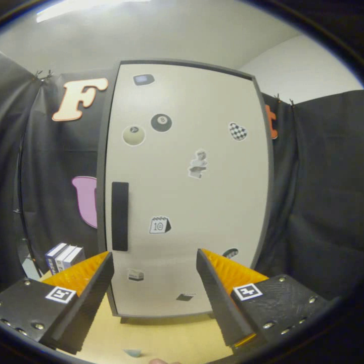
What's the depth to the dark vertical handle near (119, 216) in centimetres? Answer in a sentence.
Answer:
The dark vertical handle near (119, 216) sits 28.7 cm from the camera.
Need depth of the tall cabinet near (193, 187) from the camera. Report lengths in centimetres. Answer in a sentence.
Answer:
The range from the camera to the tall cabinet near (193, 187) is 32.4 cm.
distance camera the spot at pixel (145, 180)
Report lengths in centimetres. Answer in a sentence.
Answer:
Seen from the camera, the spot at pixel (145, 180) lies at a depth of 30.6 cm.
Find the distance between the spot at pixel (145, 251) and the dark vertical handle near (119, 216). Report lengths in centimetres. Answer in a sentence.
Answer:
The estimated distance from the dark vertical handle near (119, 216) to the spot at pixel (145, 251) is 10.4 cm.
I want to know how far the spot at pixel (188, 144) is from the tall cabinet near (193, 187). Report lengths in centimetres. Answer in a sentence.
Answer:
The spot at pixel (188, 144) and the tall cabinet near (193, 187) sit about 9.6 cm from each other.
